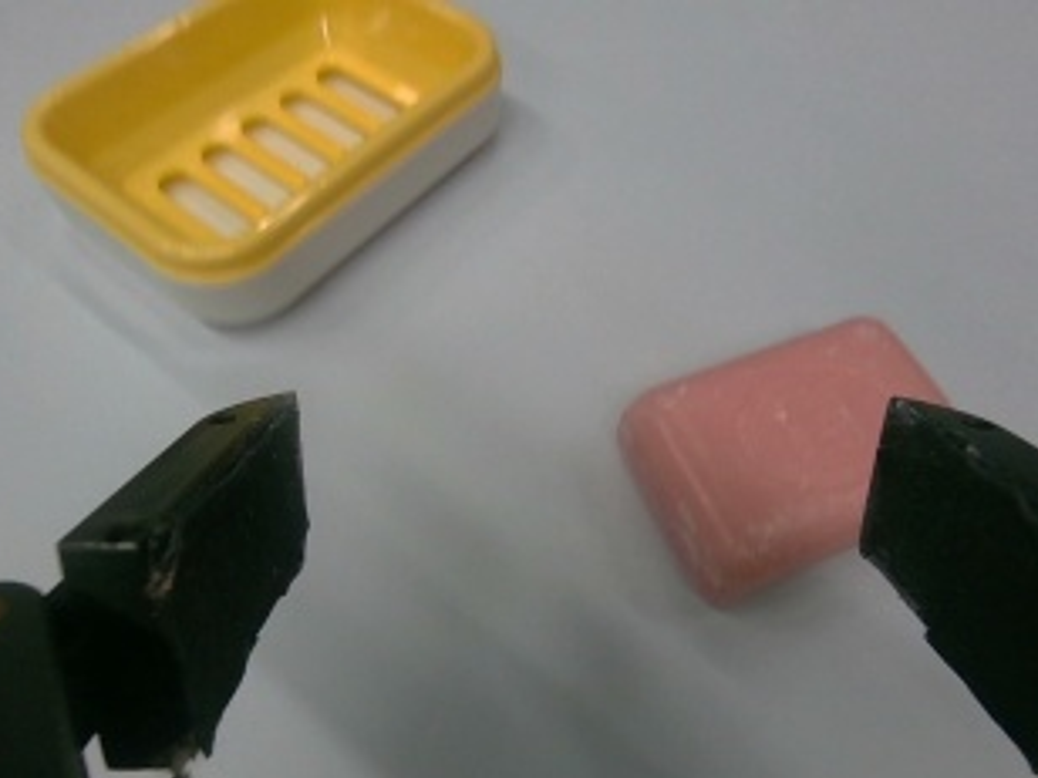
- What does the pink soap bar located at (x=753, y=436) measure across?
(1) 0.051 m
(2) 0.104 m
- 1
